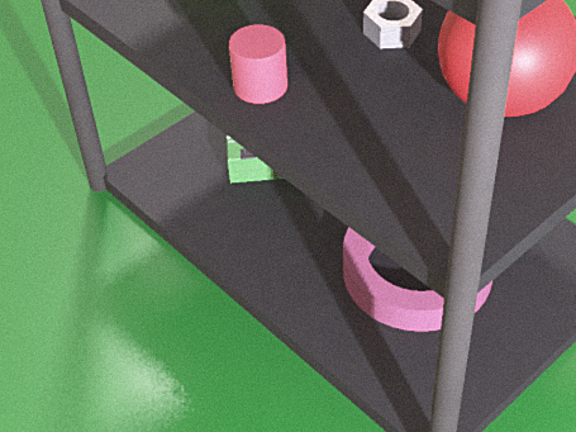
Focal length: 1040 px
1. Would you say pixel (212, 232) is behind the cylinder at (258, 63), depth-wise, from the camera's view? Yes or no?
yes
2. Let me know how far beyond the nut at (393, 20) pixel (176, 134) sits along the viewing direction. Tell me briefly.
That's about 7.7 in.
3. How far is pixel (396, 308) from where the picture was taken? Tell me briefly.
Roughly 27.9 in from the viewpoint.
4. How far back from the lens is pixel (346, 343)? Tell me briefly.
The camera is 28.3 in from pixel (346, 343).
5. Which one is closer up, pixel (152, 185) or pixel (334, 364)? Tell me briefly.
The nearer one is pixel (334, 364).
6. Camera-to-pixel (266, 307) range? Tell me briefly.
Its depth is about 29.2 in.
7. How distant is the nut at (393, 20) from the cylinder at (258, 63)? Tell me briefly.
Around 4.6 in, point to point.
